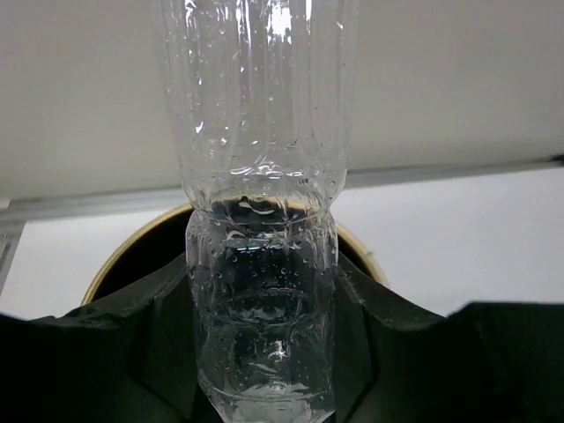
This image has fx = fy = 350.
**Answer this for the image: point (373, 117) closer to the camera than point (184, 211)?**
nope

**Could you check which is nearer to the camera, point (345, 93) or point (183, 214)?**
point (183, 214)

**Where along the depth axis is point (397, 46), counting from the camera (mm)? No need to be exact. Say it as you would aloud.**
four hundred ninety millimetres

